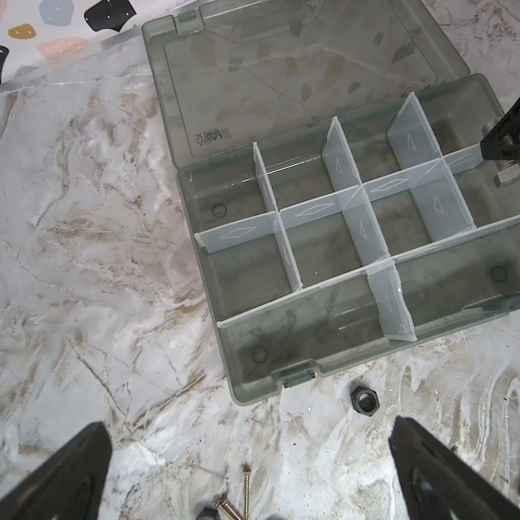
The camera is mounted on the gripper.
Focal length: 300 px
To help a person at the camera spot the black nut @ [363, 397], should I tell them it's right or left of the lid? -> Right.
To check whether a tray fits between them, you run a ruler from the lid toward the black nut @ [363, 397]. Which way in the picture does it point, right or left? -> Right.
